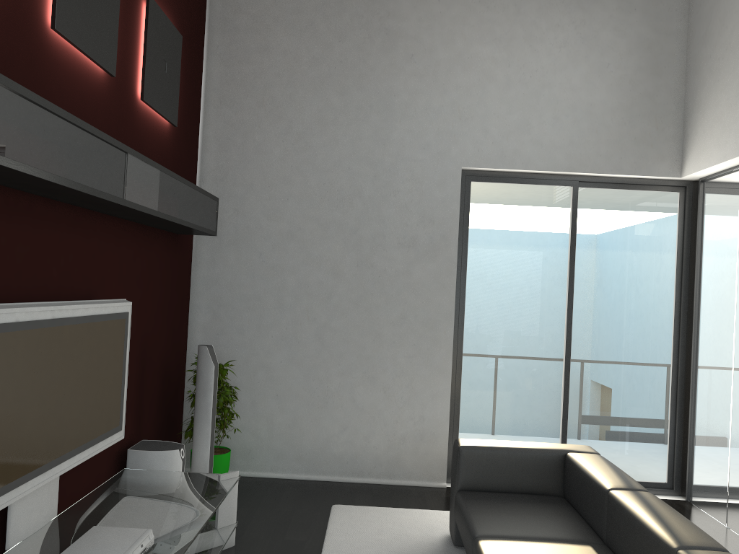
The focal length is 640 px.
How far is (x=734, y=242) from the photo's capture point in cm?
483

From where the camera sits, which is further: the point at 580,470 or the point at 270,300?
the point at 270,300

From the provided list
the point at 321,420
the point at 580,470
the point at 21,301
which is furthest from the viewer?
the point at 321,420

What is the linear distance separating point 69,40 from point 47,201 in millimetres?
785

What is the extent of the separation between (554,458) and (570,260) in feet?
6.62

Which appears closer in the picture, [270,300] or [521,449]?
[521,449]

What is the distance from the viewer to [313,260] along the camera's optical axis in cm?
543

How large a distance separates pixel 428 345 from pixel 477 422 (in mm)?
796

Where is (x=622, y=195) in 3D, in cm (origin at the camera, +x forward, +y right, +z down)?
(553, 219, -71)

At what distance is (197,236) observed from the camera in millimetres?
5452

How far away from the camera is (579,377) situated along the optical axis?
551 centimetres

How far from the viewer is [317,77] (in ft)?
17.9

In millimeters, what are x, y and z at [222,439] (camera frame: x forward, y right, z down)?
(5414, -1242, 1377)

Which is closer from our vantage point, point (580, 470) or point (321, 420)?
point (580, 470)

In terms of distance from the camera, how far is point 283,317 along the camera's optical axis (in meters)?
5.43

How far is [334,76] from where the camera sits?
5.46m

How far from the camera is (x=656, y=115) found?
5.42 metres

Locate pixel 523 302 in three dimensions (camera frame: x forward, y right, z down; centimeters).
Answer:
(550, 132, 22)

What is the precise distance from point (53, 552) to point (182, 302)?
2.68m

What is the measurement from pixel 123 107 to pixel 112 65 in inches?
13.5

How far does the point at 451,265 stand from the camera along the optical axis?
5416mm

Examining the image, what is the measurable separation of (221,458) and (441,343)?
1.99 metres

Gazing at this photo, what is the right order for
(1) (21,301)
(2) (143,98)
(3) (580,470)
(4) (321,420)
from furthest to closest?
(4) (321,420), (2) (143,98), (3) (580,470), (1) (21,301)
